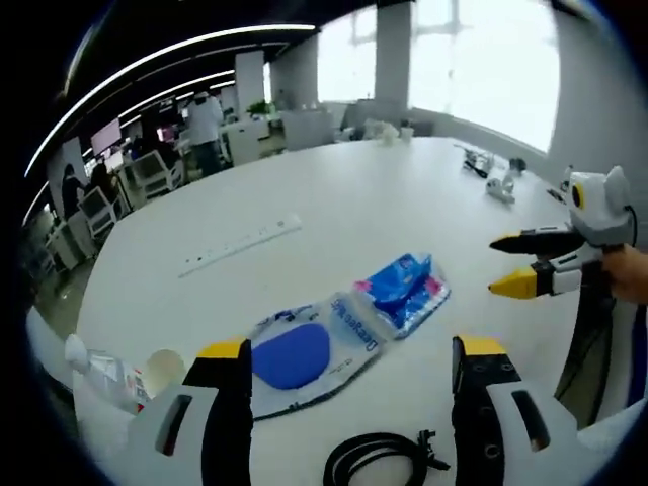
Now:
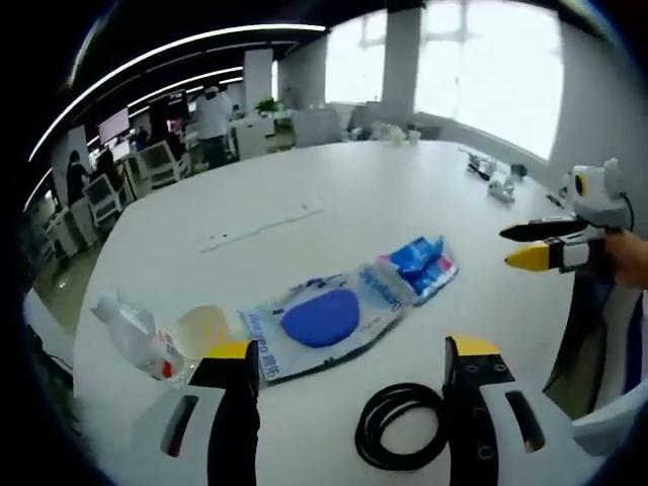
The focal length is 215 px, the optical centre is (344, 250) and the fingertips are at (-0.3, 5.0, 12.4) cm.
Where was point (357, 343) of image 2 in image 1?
[325, 388]
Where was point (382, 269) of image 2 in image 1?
[357, 300]
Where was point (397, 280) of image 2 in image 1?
[373, 314]
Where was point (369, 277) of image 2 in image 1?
[342, 310]
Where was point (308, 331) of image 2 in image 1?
[275, 371]
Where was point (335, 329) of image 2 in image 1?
[303, 370]
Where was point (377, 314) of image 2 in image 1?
[349, 354]
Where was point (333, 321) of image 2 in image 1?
[302, 360]
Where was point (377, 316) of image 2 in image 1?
[349, 357]
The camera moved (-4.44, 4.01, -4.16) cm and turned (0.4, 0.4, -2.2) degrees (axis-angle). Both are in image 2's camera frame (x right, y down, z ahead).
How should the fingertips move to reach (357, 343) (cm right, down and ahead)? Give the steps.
Same point in image 1: (325, 388)
Lens distortion: too large to triangulate
Depth by eye ≈ 24.2 cm
Right of the camera ≈ 1.6 cm
Down from the camera ≈ 11.2 cm
Offset = (right, down, depth) - fingertips = (1.6, 11.2, 24.2) - (-0.3, 5.0, 12.4) = (1.9, 6.2, 11.8) cm
Between the fingers? no
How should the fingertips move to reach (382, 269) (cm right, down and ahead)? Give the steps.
Same point in image 1: (357, 300)
Lens distortion: small
Corrected for the turn = (357, 300) rotated by (-0.4, -0.4, 2.2) degrees = (354, 302)
Disparity in y = 302 - 269 = 33 px
Pixels from centre = 302 - 250 = 52 px
Depth = (focal length * move down - pixels from centre * move ahead) / disparity = (215 * 4.01 - 52 * (-4.16)) / 33 = (862.15 - (-216.32)) / 33 = 1078.47 / 33 = 32.7 cm
Right of the camera = (x - centre x) * depth / focal length = (382 - 344) * 32.7 / 215 = 5.8 cm
Down from the camera = (y - centre y) * depth / focal length = (269 - 250) * 32.7 / 215 = 2.9 cm
Offset = (right, down, depth) - fingertips = (5.8, 2.9, 32.7) - (-0.3, 5.0, 12.4) = (6.1, -2.1, 20.3) cm
Between the fingers? no
